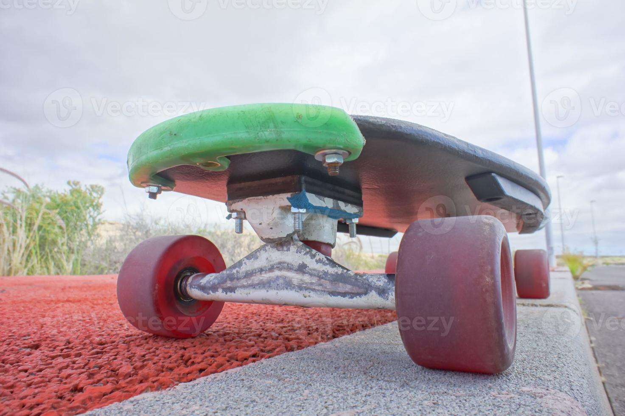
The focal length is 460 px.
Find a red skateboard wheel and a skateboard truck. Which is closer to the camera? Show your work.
Red skateboard wheel: at (457, 294), depth: about 18.8 cm
Skateboard truck: at (291, 281), depth: about 24.9 cm
Compare the depths: 18.8 < 24.9
Closer: red skateboard wheel
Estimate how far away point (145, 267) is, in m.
0.27
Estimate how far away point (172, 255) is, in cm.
28.3
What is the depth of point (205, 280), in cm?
27.4
